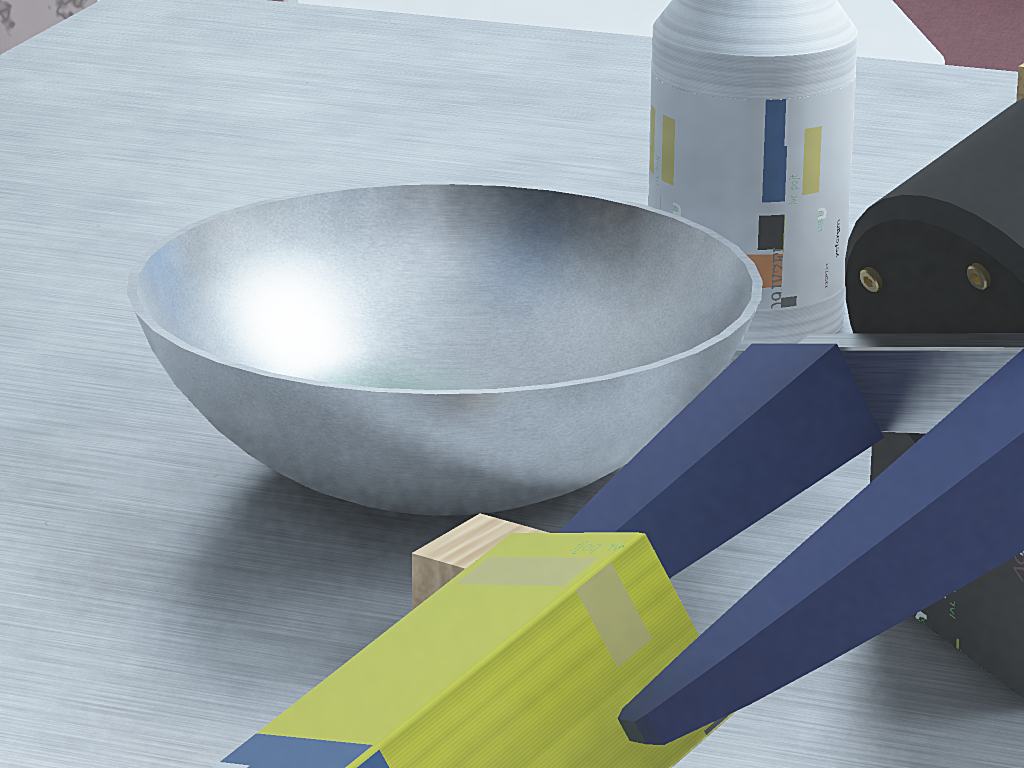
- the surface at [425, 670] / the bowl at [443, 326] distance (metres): 0.501
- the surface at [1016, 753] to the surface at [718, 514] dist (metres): 0.225
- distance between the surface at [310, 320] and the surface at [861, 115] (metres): 0.381
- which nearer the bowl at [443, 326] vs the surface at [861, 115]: bowl at [443, 326]
